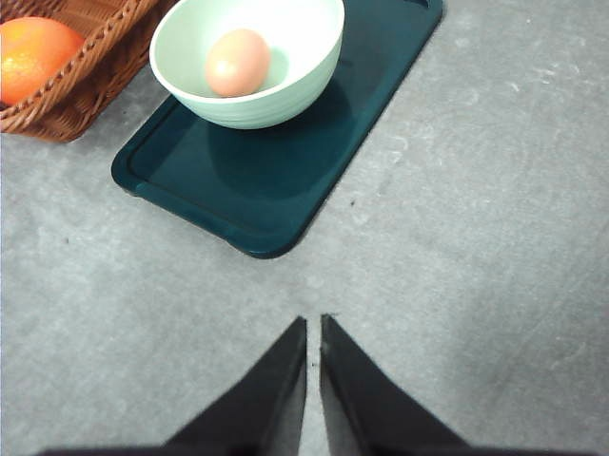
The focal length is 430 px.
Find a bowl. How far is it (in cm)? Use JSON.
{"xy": [301, 30], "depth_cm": 32.9}
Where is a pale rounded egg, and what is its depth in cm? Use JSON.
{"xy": [238, 62], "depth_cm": 29.4}
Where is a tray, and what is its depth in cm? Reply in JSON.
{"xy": [252, 185], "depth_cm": 30.0}
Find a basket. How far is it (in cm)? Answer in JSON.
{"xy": [117, 28], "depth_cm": 31.4}
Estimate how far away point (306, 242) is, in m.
0.277
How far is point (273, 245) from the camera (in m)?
0.271
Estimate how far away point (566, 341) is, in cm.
22.6
